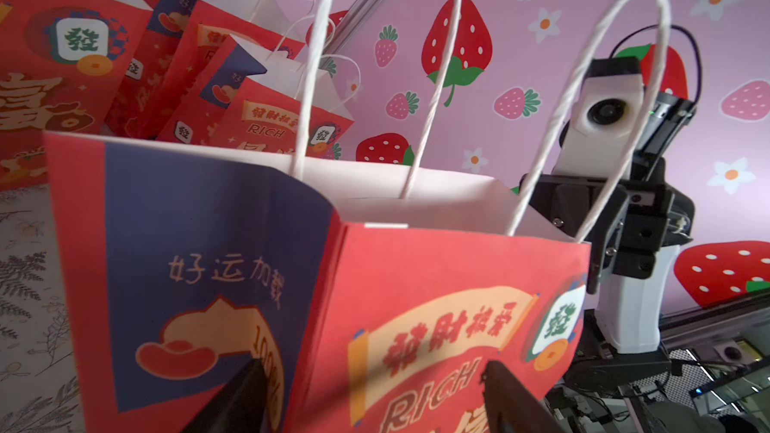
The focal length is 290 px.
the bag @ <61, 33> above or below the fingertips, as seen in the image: Above.
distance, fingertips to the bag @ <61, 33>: 0.35 meters.
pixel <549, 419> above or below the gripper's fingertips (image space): Below.
